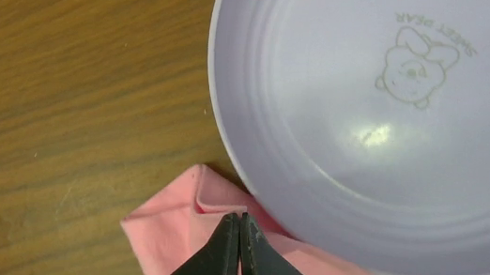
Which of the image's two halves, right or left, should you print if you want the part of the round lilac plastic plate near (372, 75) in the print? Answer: right
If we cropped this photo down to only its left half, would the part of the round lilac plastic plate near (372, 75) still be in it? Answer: no
